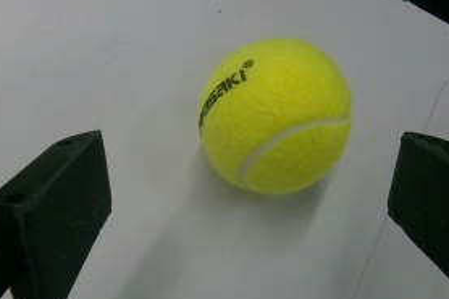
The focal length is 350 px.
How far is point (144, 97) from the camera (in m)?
0.190
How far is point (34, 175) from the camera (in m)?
0.075
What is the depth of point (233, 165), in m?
0.140
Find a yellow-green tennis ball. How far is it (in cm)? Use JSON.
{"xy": [276, 96], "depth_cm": 12.5}
